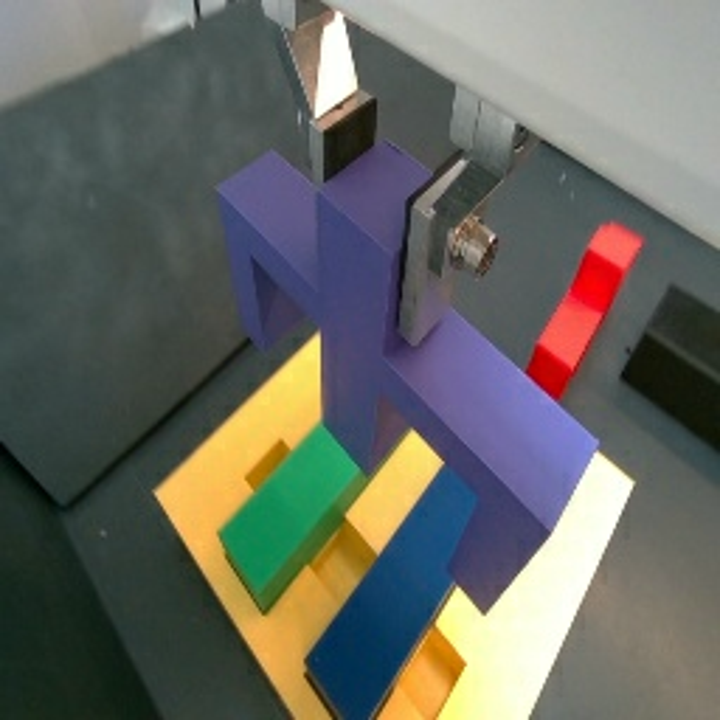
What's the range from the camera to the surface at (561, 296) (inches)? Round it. about 18 in
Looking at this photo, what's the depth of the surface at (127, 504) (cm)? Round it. about 34 cm
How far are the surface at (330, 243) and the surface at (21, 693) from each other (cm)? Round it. about 20 cm
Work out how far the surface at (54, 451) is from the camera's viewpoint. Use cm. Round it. about 33 cm
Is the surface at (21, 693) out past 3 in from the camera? yes
